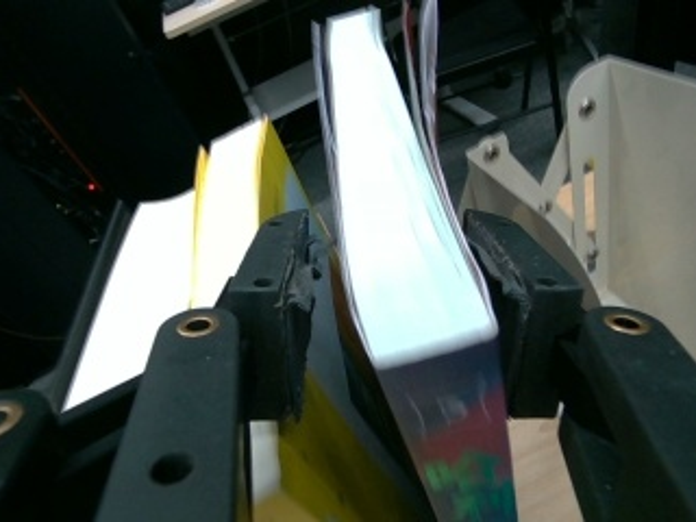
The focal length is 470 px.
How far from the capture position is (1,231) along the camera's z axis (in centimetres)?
128.1

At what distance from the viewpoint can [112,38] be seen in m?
1.32

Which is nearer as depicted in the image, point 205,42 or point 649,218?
point 649,218

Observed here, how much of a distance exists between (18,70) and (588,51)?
78.16 inches

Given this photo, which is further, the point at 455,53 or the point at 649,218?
the point at 455,53

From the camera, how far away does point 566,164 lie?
0.864 feet

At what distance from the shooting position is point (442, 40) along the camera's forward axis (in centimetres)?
139.7

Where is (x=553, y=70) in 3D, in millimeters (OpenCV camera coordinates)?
(580, -536, 1316)

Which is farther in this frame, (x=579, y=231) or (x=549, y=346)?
(x=579, y=231)

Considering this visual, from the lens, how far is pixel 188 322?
7.4 cm

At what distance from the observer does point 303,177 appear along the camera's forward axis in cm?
193.4

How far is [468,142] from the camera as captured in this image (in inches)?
67.28

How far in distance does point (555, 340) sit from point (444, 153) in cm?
171.3

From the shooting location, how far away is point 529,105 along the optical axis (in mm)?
1727

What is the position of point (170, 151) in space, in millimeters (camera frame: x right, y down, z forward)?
(-602, -373, 1609)

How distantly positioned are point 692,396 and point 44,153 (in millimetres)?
1917

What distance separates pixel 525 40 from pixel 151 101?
1099 millimetres
